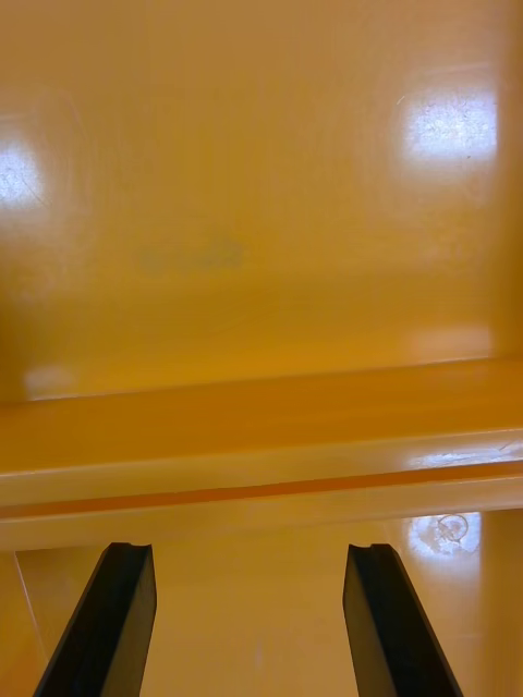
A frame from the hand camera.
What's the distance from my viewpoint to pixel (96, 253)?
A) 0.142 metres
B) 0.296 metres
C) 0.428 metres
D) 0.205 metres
D
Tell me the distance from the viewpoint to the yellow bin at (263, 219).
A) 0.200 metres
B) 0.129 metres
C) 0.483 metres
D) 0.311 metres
A
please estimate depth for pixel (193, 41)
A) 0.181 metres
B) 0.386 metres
A
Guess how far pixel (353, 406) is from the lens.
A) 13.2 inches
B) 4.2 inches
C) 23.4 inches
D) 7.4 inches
D
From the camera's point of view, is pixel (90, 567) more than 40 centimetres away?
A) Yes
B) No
B
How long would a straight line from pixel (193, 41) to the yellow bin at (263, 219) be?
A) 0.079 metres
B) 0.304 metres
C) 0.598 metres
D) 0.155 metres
A
